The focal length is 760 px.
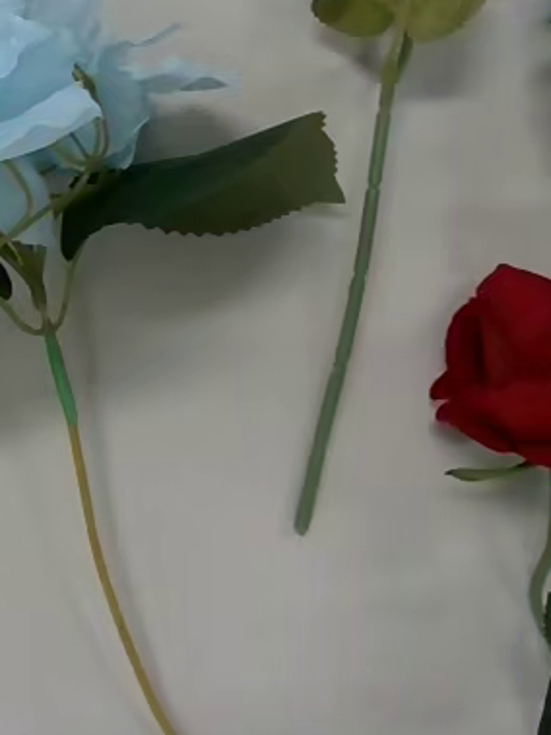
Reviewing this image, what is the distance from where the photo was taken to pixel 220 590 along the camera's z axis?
0.916 ft

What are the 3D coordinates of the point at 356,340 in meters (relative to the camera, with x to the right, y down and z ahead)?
(0.030, -0.011, 0.295)

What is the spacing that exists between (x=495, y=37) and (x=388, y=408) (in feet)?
0.530

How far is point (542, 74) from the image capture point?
1.042 ft

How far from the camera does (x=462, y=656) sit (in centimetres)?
29.8

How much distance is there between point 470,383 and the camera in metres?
0.283

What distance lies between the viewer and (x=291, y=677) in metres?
0.284

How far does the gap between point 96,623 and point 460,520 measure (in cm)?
13.9

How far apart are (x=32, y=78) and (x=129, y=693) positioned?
0.207 m

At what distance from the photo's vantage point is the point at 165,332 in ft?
0.915

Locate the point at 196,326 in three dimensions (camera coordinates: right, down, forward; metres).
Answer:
(-0.029, -0.015, 0.281)

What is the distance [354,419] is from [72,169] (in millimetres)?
140

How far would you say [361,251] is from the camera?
0.296 m

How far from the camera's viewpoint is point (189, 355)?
28.0cm

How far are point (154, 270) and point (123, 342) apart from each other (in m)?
0.029

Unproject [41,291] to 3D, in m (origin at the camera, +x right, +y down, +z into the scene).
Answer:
(-0.076, -0.025, 0.241)

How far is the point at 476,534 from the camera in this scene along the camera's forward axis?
0.988ft

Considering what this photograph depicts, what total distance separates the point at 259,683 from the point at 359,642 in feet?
0.129
